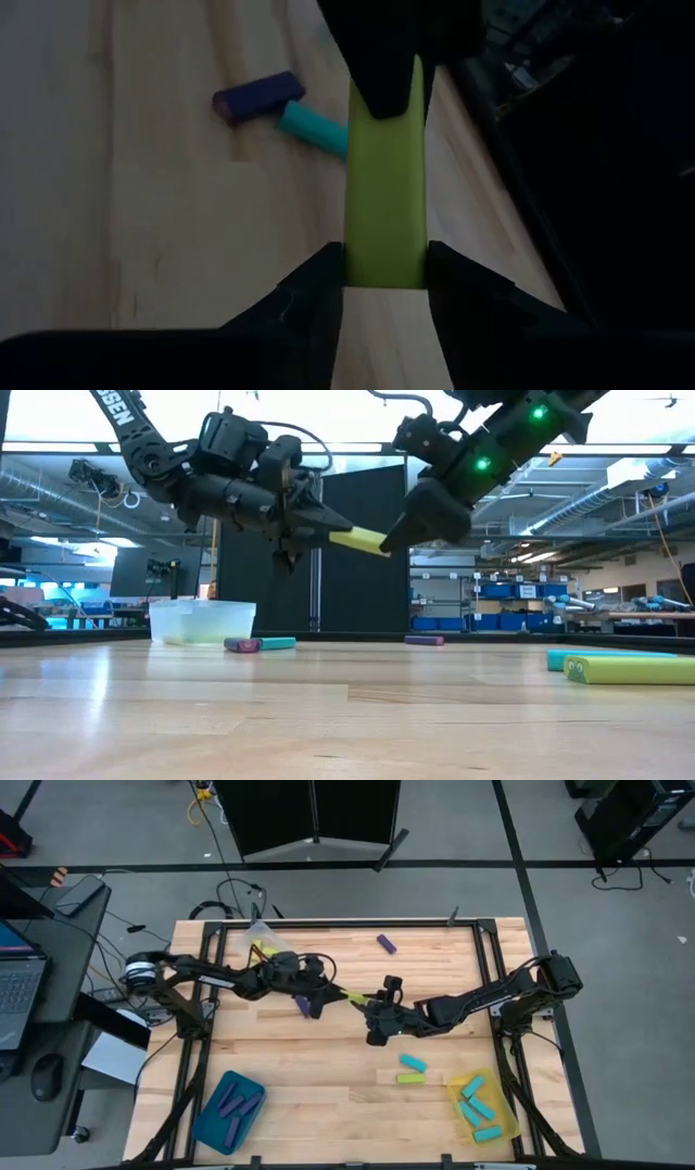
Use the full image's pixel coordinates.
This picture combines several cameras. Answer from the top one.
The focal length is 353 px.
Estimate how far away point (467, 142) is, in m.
0.419
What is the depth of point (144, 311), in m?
0.176
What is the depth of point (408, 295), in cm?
26.4
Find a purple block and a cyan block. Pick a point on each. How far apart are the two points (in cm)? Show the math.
Purple block: at (258, 95), depth ≈ 26.6 cm
Cyan block: at (315, 127), depth ≈ 28.0 cm
Offset across the image ≈ 4.7 cm
Depth offset = 28.0 − 26.6 = 1.4 cm
Straight-line distance = √(offset across the image² + depth offset²) = √(4.7² + 1.4²) = 4.9 cm
